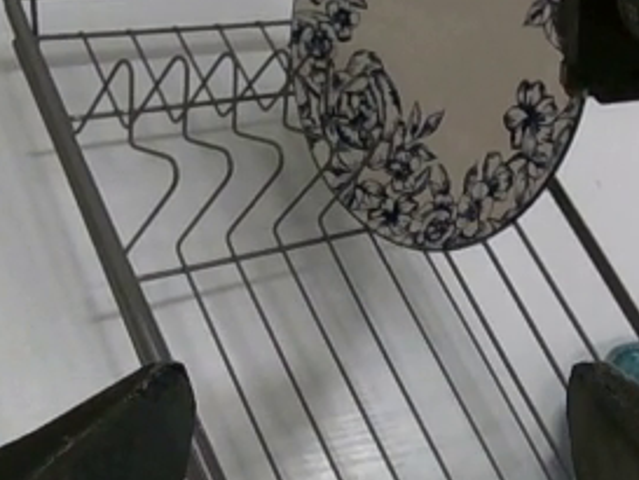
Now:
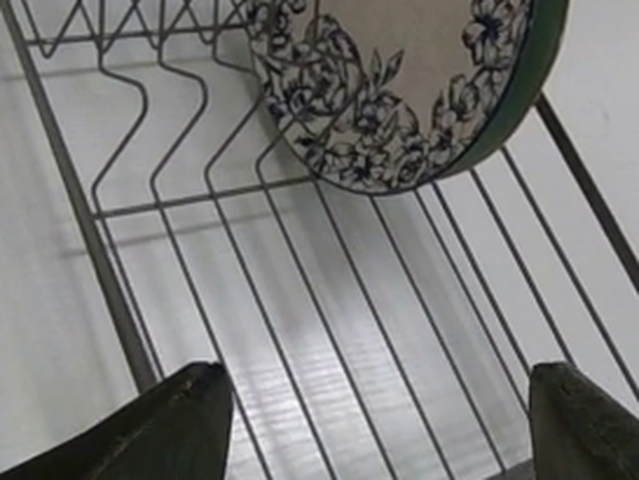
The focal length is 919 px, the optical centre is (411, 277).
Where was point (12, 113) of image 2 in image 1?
[43, 177]
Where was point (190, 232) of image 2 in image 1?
[214, 294]
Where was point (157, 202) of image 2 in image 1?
[184, 266]
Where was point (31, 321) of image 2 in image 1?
[58, 372]
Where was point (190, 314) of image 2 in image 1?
[218, 370]
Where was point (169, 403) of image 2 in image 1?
on the gripper
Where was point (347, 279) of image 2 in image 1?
[363, 334]
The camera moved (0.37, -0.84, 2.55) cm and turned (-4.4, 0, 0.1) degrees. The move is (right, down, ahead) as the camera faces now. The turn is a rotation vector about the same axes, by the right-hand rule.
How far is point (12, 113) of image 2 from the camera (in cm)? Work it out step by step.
In image 1: (43, 177)
Lens distortion: small
Without the rotation = (43, 177) rotated by (4.4, 0, -0.1) degrees = (39, 105)
Shift in x = 39 − 12 = 27 px
Pixels from centre = 39 − 411 = -372 px
Depth = (focal length × move right − pixels from centre × move ahead) / shift = (919 × 0.37 − (-372) × 2.55) / 27 = (340.03 − (-948.6)) / 27 = 1288.63 / 27 = 47.7 cm
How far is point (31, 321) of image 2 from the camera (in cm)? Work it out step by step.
In image 1: (58, 372)
Lens distortion: small
Without the rotation = (58, 372) rotated by (4.4, 0, -0.1) degrees = (60, 302)
Shift in x = 60 − 31 = 29 px
Pixels from centre = 60 − 411 = -351 px
Depth = (focal length × move right − pixels from centre × move ahead) / shift = (919 × 0.37 − (-351) × 2.55) / 29 = (340.03 − (-895.05)) / 29 = 1235.08 / 29 = 42.6 cm
